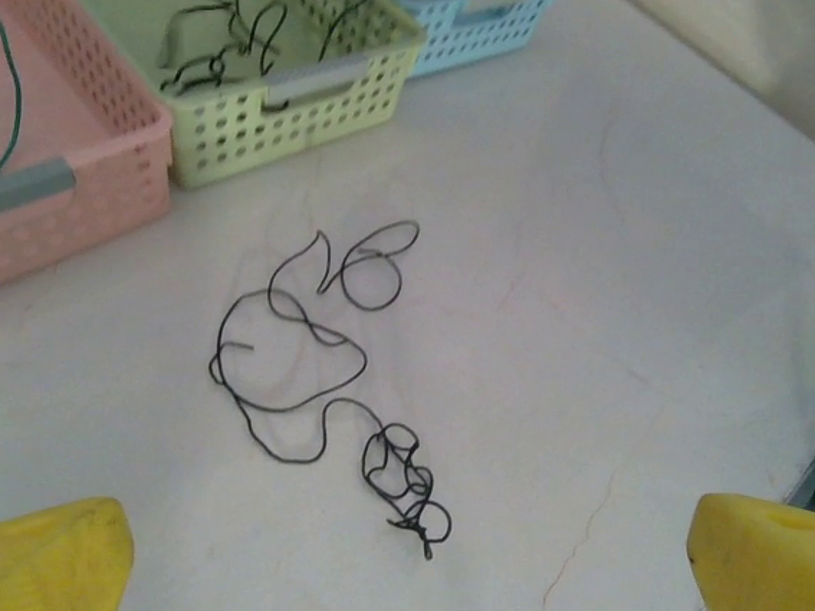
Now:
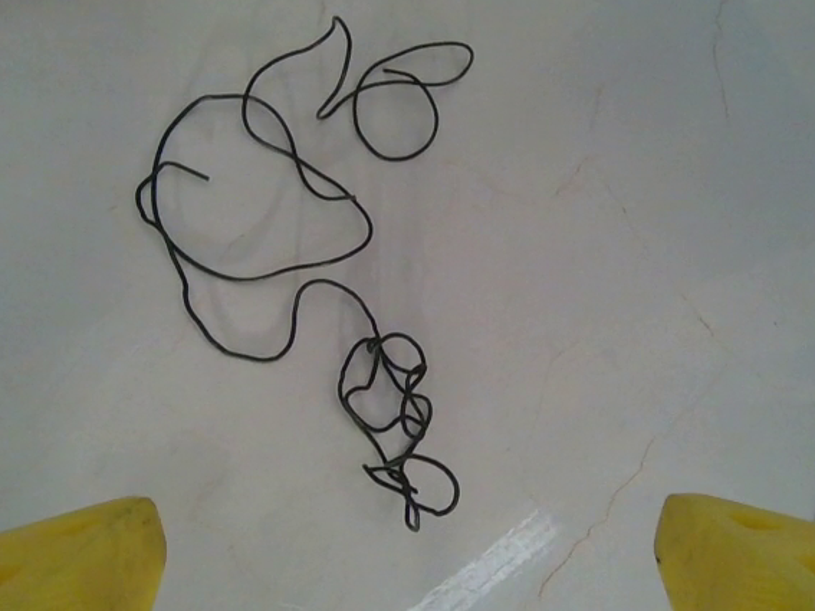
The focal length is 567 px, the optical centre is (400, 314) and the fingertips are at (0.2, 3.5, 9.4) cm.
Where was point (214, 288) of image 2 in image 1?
[268, 419]
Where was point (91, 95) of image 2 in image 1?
[172, 311]
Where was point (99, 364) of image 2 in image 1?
[201, 483]
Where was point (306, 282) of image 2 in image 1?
[328, 402]
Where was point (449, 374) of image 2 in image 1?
[441, 450]
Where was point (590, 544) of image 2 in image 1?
[577, 560]
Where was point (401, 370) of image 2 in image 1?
[403, 449]
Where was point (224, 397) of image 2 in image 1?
[286, 491]
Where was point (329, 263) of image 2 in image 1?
[341, 387]
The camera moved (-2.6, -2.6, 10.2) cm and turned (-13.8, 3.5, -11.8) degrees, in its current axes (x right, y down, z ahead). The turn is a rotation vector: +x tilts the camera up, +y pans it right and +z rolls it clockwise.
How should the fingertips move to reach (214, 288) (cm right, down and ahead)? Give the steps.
Match in image 1: (268, 419)
Lens distortion: small
With the camera's turn undone = (268, 419) rotated by (13.8, -3.5, 11.8) degrees = (228, 250)
Shift in y = 250 - 288 = -38 px
Pixels from centre = 250 - 314 = -64 px
Depth = (focal length * move down - pixels from centre * move ahead) / shift = (567 * (-2.6) - (-64) * 10.2) / (-38) = (-1474.2 - (-652.8)) / (-38) = -821.4 / (-38) = 21.6 cm
Right of the camera = (x - centre x) * depth / focal length = (214 - 400) * 21.6 / 567 = -7.1 cm
Down from the camera = (y - centre y) * depth / focal length = (288 - 314) * 21.6 / 567 = -1.0 cm
Offset = (right, down, depth) - fingertips = (-7.1, -1.0, 21.6) - (0.2, 3.5, 9.4) = (-7.3, -4.5, 12.2) cm
Between the fingers? no
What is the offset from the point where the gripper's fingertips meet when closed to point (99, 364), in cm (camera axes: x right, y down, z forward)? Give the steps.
Match in image 1: (201, 483)
Lens distortion: small
With the camera's turn undone = (201, 483) rotated by (13.8, -3.5, 11.8) degrees = (152, 298)
Shift in y = 298 - 364 = -66 px
Pixels from centre = 298 - 314 = -16 px
Depth = (focal length * move down - pixels from centre * move ahead) / shift = (567 * (-2.6) - (-16) * 10.2) / (-66) = (-1474.2 - (-163.2)) / (-66) = -1311 / (-66) = 19.9 cm
Right of the camera = (x - centre x) * depth / focal length = (99 - 400) * 19.9 / 567 = -10.6 cm
Down from the camera = (y - centre y) * depth / focal length = (364 - 314) * 19.9 / 567 = 1.8 cm
Offset = (right, down, depth) - fingertips = (-10.6, 1.8, 19.9) - (0.2, 3.5, 9.4) = (-10.8, -1.7, 10.5) cm
Between the fingers? no
